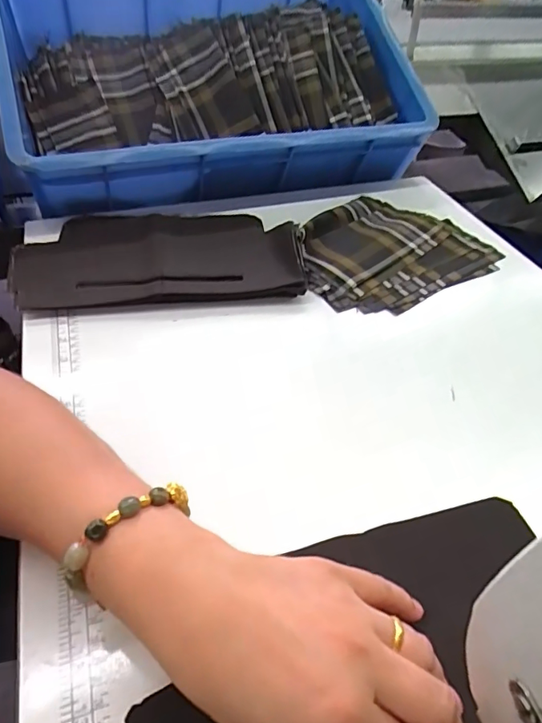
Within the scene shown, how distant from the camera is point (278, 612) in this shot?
0.212m

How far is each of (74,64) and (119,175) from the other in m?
0.188

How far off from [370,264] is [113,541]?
0.381m

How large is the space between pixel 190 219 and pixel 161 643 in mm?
458

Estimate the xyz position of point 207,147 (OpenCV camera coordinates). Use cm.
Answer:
(-7.3, -24.4, 55.0)

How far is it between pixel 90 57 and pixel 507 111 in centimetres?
82.0

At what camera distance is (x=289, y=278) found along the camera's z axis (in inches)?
18.29

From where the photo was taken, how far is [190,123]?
650 mm

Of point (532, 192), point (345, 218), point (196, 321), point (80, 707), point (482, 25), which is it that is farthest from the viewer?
point (482, 25)

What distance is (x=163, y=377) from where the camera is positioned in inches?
19.18

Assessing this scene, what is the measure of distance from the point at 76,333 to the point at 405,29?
903mm

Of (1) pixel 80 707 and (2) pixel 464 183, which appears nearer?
(1) pixel 80 707

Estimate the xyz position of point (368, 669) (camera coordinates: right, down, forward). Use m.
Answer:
(0.040, 0.127, 0.202)

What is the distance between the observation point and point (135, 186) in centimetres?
56.5

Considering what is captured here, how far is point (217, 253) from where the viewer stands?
0.508 meters

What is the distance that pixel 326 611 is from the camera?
0.217 m

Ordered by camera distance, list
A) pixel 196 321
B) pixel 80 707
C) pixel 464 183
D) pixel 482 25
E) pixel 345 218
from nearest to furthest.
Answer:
pixel 80 707 < pixel 196 321 < pixel 345 218 < pixel 482 25 < pixel 464 183

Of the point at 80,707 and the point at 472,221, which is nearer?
the point at 80,707

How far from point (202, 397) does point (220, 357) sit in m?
0.051

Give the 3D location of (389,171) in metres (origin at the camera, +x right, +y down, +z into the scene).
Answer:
(0.169, -0.272, 0.695)

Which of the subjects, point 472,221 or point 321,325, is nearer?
point 321,325

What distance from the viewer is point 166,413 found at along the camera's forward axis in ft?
1.663

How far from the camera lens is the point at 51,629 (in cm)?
26.4
